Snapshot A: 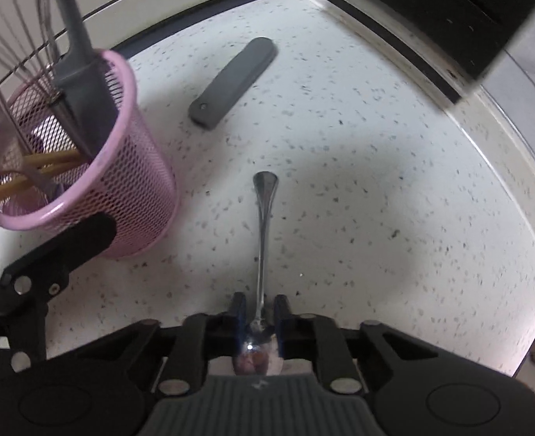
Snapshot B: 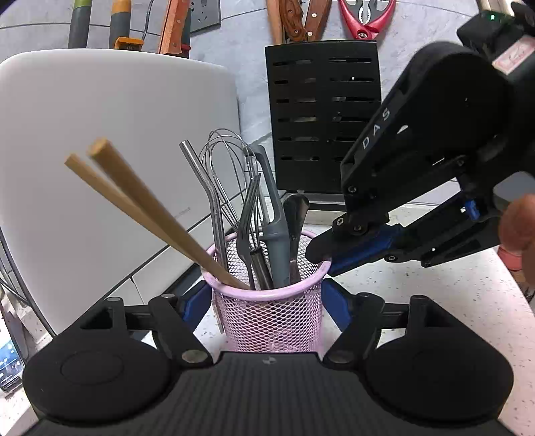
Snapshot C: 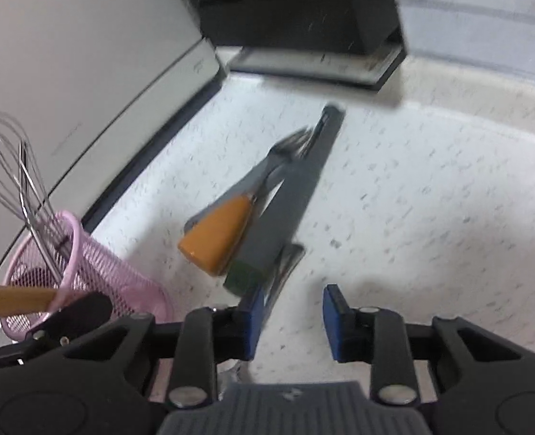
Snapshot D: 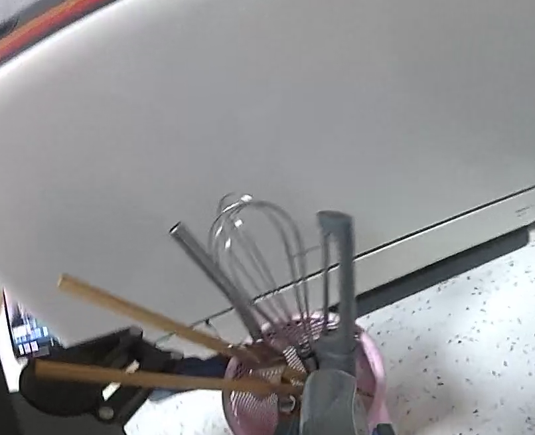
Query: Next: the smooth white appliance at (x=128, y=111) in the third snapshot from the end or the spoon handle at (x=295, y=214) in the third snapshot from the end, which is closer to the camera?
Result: The spoon handle
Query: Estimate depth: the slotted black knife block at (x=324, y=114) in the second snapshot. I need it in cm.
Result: 31.5 cm
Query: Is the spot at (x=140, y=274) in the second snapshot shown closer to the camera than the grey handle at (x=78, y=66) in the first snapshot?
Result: No
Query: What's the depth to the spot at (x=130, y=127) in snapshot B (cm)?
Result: 19.0 cm
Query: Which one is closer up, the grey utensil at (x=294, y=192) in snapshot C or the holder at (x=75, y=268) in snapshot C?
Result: The holder
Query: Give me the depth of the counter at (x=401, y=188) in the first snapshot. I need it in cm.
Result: 19.4 cm
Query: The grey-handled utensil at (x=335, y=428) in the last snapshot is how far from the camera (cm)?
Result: 12.9 cm
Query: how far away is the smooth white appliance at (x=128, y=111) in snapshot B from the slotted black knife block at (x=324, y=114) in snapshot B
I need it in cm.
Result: 24.8 cm
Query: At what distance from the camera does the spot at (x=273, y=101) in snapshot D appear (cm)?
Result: 22.6 cm
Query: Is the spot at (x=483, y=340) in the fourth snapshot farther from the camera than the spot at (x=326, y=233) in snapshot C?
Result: Yes
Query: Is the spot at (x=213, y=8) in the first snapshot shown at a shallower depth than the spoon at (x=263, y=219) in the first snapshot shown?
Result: No
